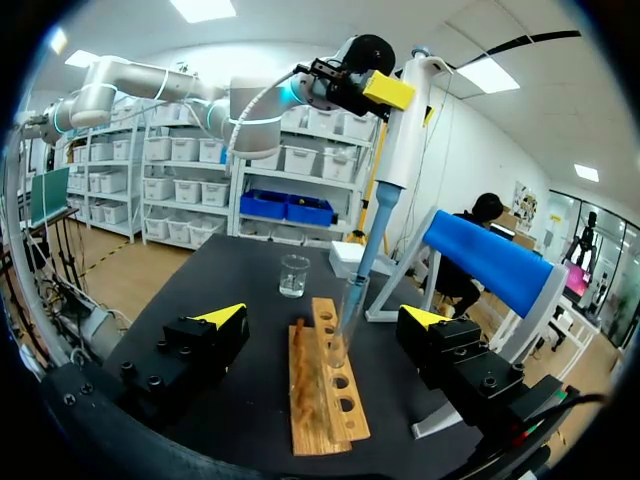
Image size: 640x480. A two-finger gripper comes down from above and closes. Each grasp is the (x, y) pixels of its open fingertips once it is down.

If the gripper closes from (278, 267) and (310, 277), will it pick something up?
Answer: Yes

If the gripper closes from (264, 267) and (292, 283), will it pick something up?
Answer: No

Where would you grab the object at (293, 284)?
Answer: [[275, 270], [312, 275]]

